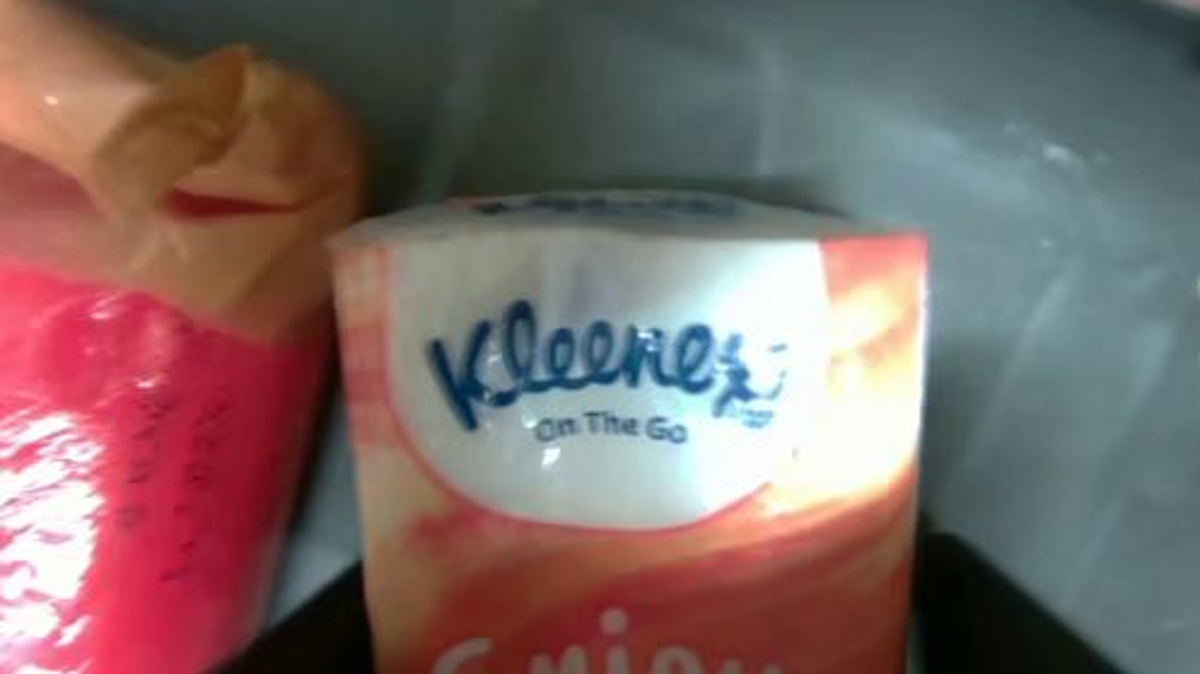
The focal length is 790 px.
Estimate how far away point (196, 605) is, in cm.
7.9
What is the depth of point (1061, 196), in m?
0.09
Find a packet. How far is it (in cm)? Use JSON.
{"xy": [633, 356], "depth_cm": 6.5}
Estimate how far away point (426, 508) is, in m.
0.07
